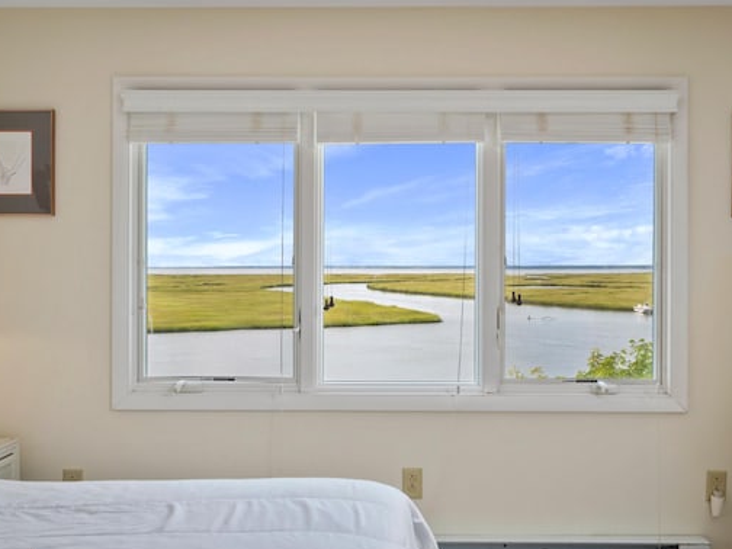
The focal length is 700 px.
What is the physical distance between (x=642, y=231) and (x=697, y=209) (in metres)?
0.24

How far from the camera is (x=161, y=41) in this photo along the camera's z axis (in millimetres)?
2998

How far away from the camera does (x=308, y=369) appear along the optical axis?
118 inches

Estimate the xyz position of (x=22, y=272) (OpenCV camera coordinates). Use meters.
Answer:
(-1.45, -0.01, 3.04)

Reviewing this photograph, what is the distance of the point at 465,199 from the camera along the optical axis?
9.83ft

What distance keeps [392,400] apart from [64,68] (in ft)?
6.48

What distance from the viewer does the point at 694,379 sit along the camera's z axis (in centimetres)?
287

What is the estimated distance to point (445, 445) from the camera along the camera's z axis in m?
2.93

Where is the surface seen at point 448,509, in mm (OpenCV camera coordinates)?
(346, 988, 2926)

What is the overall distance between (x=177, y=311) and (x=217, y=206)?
1.60 ft

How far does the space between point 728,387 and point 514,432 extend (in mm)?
915

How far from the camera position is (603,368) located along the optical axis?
297cm

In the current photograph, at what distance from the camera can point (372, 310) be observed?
10.0ft

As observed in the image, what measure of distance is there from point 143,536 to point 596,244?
2.12m

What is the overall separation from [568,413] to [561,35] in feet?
5.21

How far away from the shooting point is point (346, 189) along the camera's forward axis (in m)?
3.03

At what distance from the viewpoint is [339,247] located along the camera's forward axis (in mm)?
3050

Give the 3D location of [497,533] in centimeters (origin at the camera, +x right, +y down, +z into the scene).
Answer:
(55, 109, 290)
